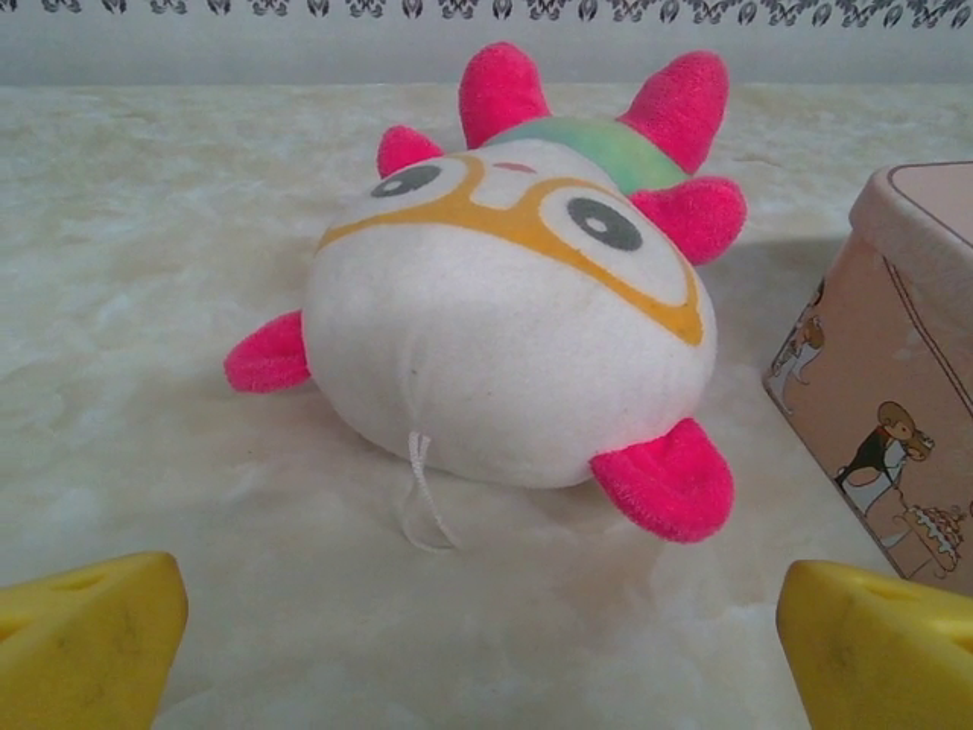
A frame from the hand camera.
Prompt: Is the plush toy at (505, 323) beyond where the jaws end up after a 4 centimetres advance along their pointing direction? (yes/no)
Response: yes

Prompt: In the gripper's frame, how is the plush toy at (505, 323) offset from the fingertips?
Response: right 0.5 centimetres, up 2.2 centimetres, forward 5.8 centimetres

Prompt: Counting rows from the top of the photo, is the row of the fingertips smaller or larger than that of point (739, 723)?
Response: smaller

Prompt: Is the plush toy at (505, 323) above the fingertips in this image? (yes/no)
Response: yes

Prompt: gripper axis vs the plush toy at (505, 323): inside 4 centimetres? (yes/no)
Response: yes

